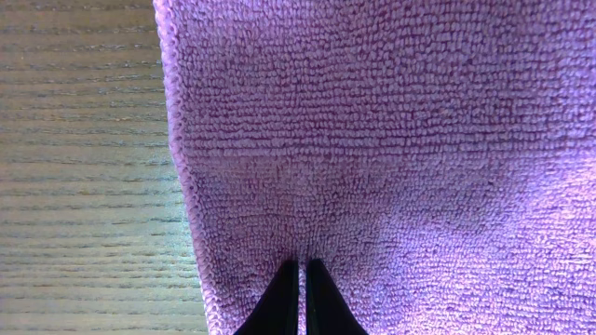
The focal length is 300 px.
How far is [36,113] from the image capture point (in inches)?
3.16

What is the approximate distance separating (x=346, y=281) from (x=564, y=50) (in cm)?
8.1

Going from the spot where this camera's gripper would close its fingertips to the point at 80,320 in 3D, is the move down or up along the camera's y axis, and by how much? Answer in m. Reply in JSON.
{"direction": "down", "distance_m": 0.018}

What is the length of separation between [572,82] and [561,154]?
1.8cm

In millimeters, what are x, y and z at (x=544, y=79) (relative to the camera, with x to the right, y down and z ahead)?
(59, -21, 72)

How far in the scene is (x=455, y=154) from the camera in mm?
78

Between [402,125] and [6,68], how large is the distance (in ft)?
0.33

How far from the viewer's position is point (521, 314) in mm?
95

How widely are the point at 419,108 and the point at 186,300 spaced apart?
92 mm

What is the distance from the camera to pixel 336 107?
2.92 inches

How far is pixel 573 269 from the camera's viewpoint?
0.293 feet

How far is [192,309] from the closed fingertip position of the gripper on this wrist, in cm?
3.8

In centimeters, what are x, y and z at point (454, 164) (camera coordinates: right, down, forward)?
(4.0, -0.1, 7.9)

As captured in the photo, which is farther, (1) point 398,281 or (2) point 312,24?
(1) point 398,281

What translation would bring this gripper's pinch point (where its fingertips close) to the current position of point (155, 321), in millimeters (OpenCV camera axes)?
(-49, 19, 7)

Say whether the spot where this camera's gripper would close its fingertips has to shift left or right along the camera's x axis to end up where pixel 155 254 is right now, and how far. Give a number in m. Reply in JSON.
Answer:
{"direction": "left", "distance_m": 0.044}

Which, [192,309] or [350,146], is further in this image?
[192,309]

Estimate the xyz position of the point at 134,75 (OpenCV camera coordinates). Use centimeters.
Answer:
(-4.3, -2.4, 7.7)

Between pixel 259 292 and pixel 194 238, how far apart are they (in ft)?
0.09

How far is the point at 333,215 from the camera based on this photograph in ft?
0.27

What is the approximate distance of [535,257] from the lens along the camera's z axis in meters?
0.09

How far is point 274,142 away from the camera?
0.08 m

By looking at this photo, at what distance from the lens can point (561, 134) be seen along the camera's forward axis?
2.97 inches

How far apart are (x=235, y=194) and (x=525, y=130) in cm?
7.6
